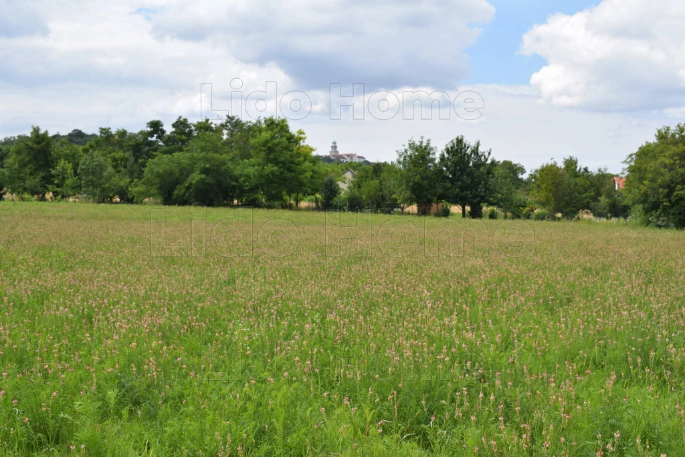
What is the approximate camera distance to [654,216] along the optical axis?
3114cm

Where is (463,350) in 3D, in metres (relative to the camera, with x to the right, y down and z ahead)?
(1.44, 1.45, 5.07)

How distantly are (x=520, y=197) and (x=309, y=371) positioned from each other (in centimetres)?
6485

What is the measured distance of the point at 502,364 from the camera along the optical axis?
4.70 meters

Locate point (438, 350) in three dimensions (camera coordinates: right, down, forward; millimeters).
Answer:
(1141, 1456, 5082)

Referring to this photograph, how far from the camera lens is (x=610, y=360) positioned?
16.4ft

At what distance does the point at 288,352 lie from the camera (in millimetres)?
5051

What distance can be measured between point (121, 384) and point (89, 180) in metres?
62.9

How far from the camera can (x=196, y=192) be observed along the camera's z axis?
5191cm

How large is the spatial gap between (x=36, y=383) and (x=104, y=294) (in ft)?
10.9

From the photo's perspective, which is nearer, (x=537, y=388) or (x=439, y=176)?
(x=537, y=388)

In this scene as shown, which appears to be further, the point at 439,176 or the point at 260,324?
the point at 439,176

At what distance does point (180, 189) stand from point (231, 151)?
2005cm

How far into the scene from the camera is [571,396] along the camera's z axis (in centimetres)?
399

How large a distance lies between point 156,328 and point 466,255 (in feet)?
29.8

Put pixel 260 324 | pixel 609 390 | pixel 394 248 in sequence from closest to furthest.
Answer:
pixel 609 390, pixel 260 324, pixel 394 248

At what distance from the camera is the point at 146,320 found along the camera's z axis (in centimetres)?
589

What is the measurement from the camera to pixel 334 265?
10219mm

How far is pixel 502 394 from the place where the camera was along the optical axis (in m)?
4.14

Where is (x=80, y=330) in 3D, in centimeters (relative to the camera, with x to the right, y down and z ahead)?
(-353, 138, 576)

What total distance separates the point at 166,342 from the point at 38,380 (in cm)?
143

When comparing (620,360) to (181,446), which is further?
(620,360)

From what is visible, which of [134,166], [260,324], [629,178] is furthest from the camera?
[134,166]
